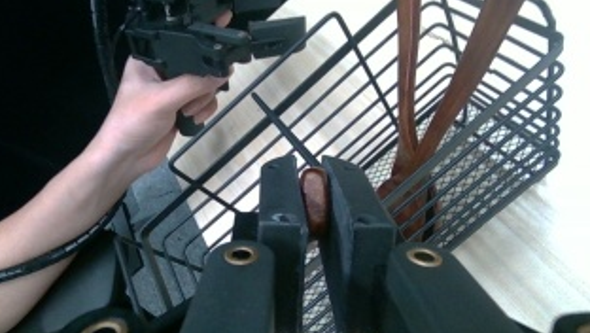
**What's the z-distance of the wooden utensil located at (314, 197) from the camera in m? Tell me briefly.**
The estimated depth of the wooden utensil located at (314, 197) from the camera is 0.102 m.

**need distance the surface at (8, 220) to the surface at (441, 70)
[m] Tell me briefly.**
The surface at (8, 220) and the surface at (441, 70) sit about 0.385 m from each other.

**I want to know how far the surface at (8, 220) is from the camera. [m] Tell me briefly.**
The surface at (8, 220) lies at roughly 0.342 m from the camera.

